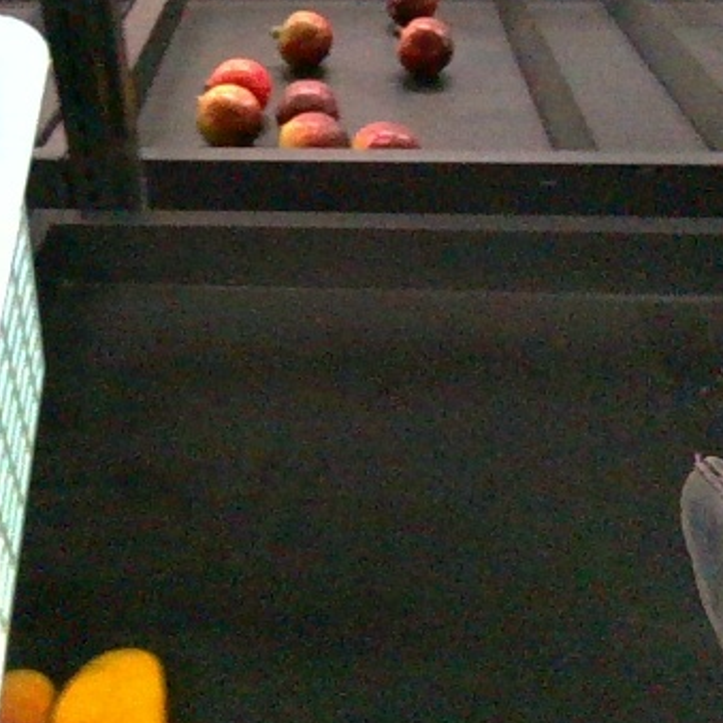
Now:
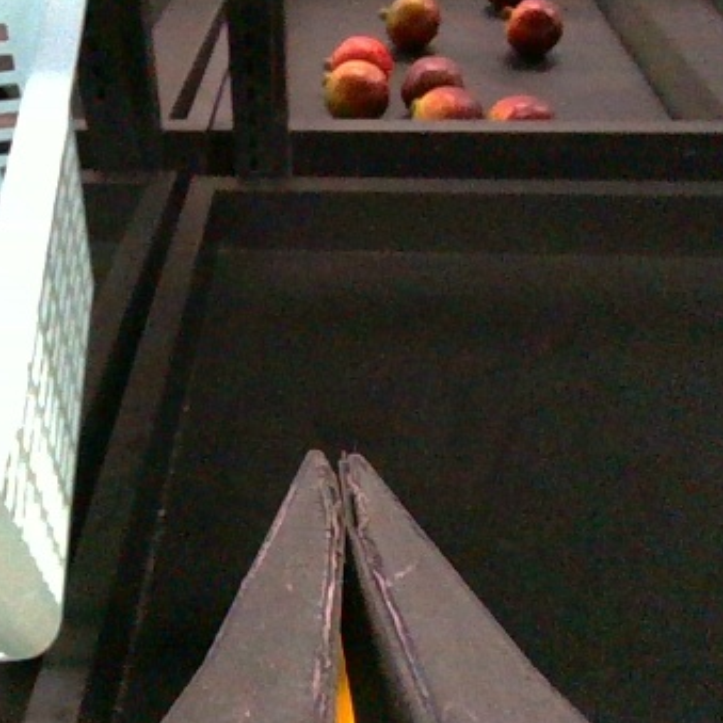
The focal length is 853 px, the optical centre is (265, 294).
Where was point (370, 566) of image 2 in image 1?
on the gripper
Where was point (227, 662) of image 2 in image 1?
on the gripper
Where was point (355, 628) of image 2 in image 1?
on the gripper
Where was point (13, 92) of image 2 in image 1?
out of view
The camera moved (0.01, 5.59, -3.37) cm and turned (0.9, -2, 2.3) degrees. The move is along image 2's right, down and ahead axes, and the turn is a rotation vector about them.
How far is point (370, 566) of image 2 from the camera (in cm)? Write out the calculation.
Match in image 1: it moves with the camera, so can't triangulate
Estimated depth ≈ 7.8 cm
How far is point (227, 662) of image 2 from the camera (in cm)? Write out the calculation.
Match in image 1: it moves with the camera, so can't triangulate
Estimated depth ≈ 6.6 cm
